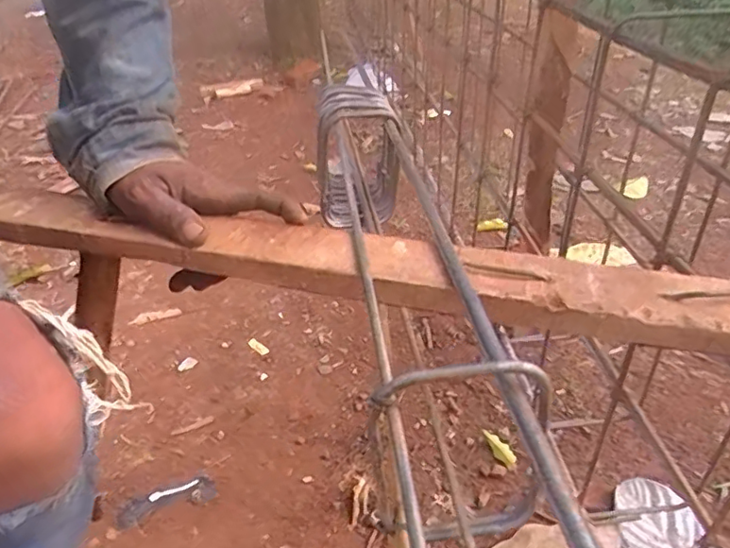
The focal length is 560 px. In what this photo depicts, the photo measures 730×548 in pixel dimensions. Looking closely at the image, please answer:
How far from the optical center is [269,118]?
2.092 metres

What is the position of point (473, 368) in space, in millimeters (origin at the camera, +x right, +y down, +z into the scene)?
(48, 42, 246)

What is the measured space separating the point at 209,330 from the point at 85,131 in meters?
0.665

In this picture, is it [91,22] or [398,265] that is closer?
[398,265]

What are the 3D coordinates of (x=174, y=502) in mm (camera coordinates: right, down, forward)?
(-242, 291, 733)

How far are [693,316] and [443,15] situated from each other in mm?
1435

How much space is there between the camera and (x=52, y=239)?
1.325 ft

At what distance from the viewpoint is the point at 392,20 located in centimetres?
178.7

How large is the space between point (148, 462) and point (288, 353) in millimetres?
276

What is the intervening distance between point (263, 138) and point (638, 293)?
173.0 centimetres

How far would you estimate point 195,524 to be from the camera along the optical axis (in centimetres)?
69.9

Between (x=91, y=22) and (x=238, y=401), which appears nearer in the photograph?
(x=91, y=22)

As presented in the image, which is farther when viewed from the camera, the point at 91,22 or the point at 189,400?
the point at 189,400

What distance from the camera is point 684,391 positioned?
0.863 metres

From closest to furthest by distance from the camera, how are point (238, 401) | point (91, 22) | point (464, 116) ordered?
1. point (91, 22)
2. point (238, 401)
3. point (464, 116)

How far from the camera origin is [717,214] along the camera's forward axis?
1368 millimetres

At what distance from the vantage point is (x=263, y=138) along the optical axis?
6.296 ft

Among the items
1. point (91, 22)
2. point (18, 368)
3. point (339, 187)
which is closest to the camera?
point (18, 368)

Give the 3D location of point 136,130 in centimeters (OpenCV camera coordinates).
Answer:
(-16.0, -10.1, 40.6)

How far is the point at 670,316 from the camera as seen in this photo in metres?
0.315

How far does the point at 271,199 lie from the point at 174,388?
2.000ft

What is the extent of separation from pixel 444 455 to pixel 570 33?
0.592 meters

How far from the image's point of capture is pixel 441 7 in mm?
1581
